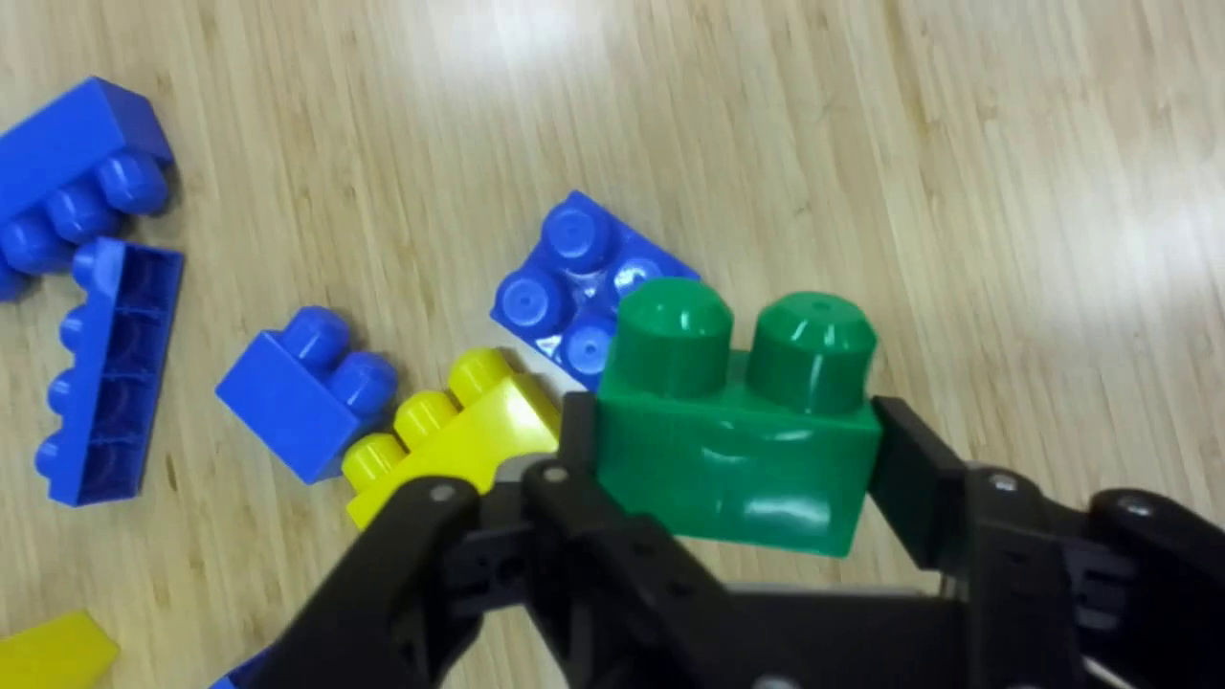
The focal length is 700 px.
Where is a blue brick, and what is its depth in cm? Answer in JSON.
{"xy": [593, 259], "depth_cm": 26.4}
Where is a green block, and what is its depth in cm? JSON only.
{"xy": [738, 432], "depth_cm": 15.0}
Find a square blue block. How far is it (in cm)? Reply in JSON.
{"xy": [308, 398], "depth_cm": 30.7}
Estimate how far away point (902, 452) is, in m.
0.146
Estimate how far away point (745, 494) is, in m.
0.156
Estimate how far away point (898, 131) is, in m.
0.295
